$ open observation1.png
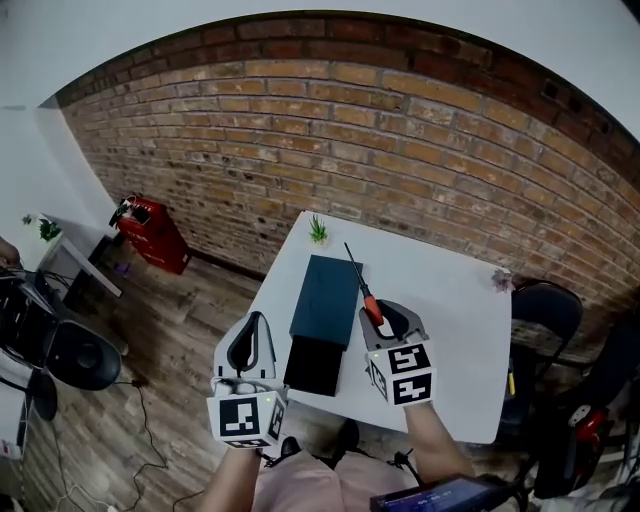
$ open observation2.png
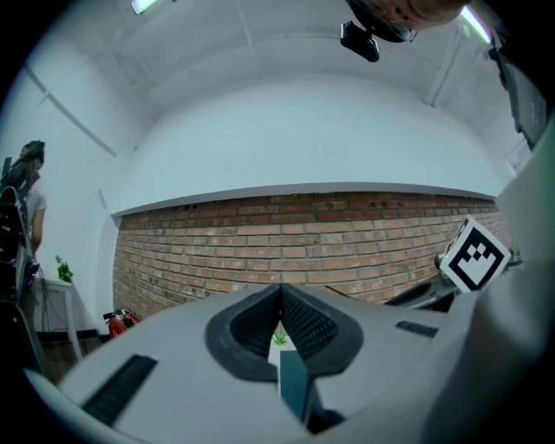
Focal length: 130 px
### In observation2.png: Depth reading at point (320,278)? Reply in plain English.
Approximately 54.7 cm.

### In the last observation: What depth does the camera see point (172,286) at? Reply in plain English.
Depth: 62.0 cm.

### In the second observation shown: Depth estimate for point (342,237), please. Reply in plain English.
Depth: 59.1 cm.

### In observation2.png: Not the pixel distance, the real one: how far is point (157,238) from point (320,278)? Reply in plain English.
Looks like 109.5 cm.

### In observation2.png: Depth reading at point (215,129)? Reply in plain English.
About 78.1 cm from the camera.

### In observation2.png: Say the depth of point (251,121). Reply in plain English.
I'd say 74.3 cm.

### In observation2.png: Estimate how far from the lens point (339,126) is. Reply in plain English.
Point (339,126) sits about 63.8 cm away.

